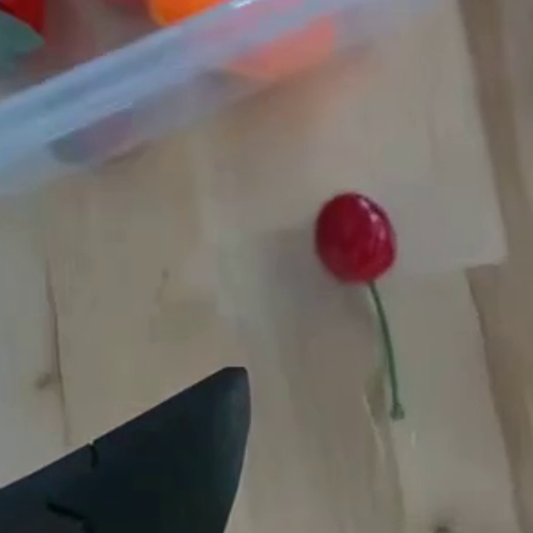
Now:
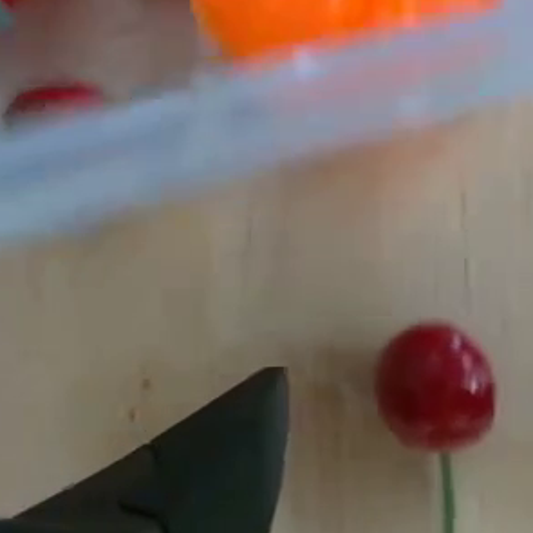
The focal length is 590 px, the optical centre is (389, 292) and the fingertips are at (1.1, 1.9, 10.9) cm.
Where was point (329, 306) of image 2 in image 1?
[281, 203]
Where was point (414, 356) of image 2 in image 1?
[336, 219]
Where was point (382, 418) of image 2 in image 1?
[323, 266]
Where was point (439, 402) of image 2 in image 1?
[359, 248]
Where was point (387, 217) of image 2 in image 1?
[312, 137]
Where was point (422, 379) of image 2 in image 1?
[344, 234]
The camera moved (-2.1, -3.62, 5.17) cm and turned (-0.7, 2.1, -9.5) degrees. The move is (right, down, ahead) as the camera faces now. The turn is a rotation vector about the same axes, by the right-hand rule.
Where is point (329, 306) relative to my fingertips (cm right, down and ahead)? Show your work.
Match in image 1: (281, 203)
Lens distortion: small
Corrected for the turn = (281, 203) rotated by (0.7, -2.1, 9.5) degrees = (275, 176)
Shift in y = 176 − 306 = -130 px
Pixels from centre = 176 − 292 = -116 px
Depth = (focal length × move down − pixels from centre × move ahead) ÷ shift = (590 × (-3.62) − (-116) × 5.17) ÷ (-130) = (-2135.8 − (-599.72)) ÷ (-130) = -1536.08 ÷ (-130) = 11.8 cm
Right of the camera = (x − centre x) × depth ÷ focal length = (329 − 389) × 11.8 ÷ 590 = -1.2 cm
Down from the camera = (y − centre y) × depth ÷ focal length = (306 − 292) × 11.8 ÷ 590 = 0.3 cm
Offset = (right, down, depth) − fingertips = (-1.2, 0.3, 11.8) − (1.1, 1.9, 10.9) = (-2.3, -1.6, 0.9) cm
Would the fingertips close on that exact spot? maybe
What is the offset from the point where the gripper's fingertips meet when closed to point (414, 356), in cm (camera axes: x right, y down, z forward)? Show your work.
Match in image 1: (336, 219)
Lens distortion: small
Corrected for the turn = (336, 219) rotated by (0.7, -2.1, 9.5) degrees = (328, 202)
Shift in y = 202 − 356 = -154 px
Pixels from centre = 202 − 292 = -90 px
Depth = (focal length × move down − pixels from centre × move ahead) ÷ shift = (590 × (-3.62) − (-90) × 5.17) ÷ (-154) = (-2135.8 − (-465.3)) ÷ (-154) = -1670.5 ÷ (-154) = 10.8 cm
Right of the camera = (x − centre x) × depth ÷ focal length = (414 − 389) × 10.8 ÷ 590 = 0.5 cm
Down from the camera = (y − centre y) × depth ÷ focal length = (356 − 292) × 10.8 ÷ 590 = 1.2 cm
Offset = (right, down, depth) − fingertips = (0.5, 1.2, 10.8) − (1.1, 1.9, 10.9) = (-0.6, -0.7, -0.1) cm
Would the fingertips close on that exact spot? yes
